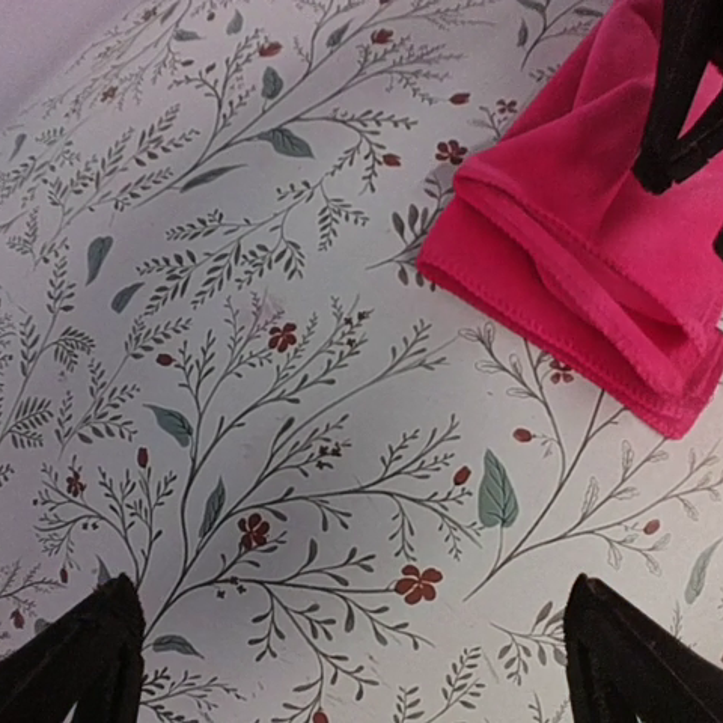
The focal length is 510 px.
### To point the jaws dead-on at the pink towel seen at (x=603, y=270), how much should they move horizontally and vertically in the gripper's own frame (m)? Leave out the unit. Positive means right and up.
(+0.101, +0.036)

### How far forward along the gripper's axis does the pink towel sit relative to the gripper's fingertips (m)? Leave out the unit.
0.124

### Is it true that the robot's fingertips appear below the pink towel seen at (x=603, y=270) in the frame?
yes

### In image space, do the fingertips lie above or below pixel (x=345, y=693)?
above

